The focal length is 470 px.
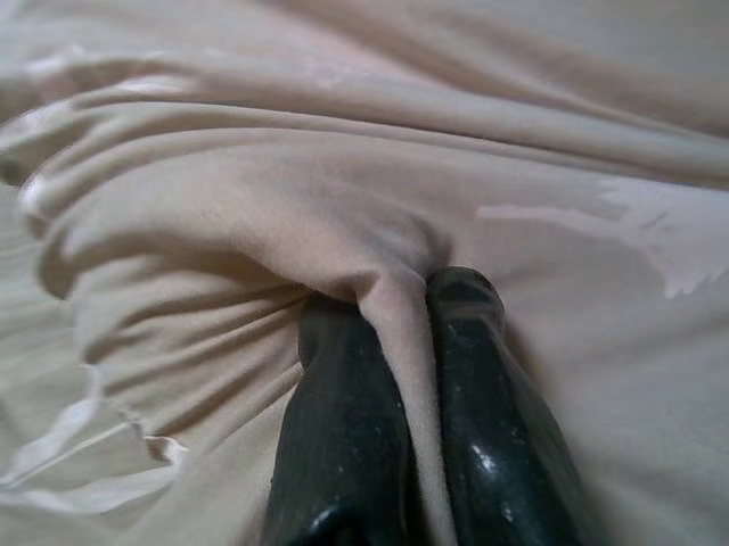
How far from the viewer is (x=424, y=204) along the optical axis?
11.2 centimetres

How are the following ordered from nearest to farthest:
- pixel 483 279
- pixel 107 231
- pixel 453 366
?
1. pixel 453 366
2. pixel 483 279
3. pixel 107 231

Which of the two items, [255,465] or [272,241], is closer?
[272,241]

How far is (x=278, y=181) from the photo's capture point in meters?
0.082

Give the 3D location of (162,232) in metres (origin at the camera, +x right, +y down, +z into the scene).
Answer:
(-0.039, -0.008, 0.089)

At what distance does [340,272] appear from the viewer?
6.8cm

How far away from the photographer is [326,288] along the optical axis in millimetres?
69

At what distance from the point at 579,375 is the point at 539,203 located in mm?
42

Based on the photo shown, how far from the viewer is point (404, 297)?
6.7cm

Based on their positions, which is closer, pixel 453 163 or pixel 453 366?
pixel 453 366

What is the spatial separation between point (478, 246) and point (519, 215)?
0.53 inches

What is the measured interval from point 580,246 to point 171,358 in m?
0.102

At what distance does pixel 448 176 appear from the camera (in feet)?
0.372

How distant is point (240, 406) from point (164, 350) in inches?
0.98

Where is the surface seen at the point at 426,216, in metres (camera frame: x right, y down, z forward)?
(0.015, -0.014, 0.111)

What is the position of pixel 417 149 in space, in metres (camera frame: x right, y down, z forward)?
(0.014, -0.031, 0.115)

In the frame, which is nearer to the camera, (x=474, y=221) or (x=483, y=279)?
(x=483, y=279)

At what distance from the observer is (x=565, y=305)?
0.353ft

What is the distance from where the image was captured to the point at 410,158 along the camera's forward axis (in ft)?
0.373

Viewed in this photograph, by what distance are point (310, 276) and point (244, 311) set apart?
0.038m

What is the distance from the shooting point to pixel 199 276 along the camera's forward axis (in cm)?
10.0

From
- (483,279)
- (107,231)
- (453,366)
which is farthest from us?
(107,231)

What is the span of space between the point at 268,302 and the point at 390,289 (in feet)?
0.139
